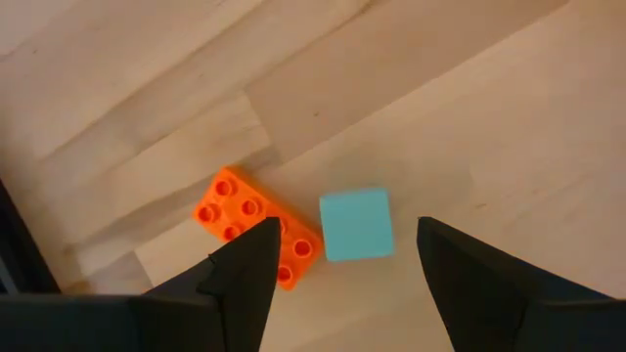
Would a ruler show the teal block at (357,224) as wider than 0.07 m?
no
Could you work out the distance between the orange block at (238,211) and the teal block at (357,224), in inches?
~2.3 in
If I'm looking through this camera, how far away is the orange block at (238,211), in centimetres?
~15.8 cm
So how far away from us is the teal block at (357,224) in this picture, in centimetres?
~14.3 cm
